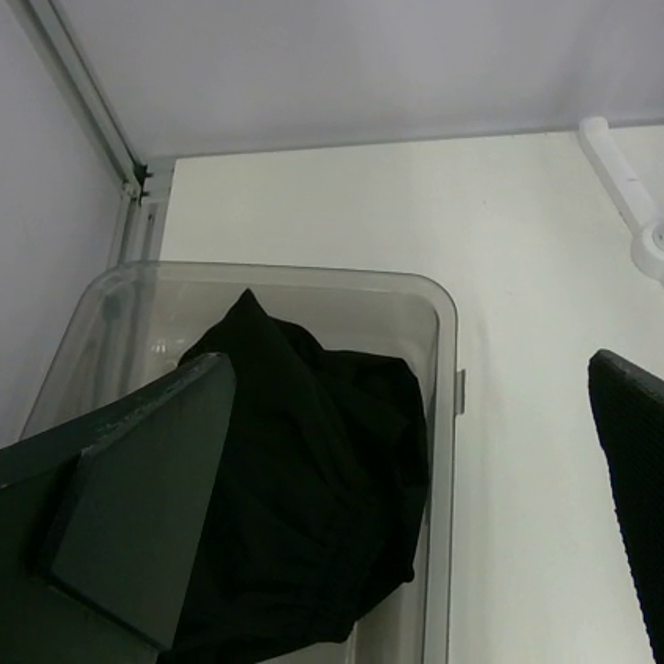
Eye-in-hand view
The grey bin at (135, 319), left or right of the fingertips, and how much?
Left: 22.8 cm
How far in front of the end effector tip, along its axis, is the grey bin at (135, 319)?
23.1 cm
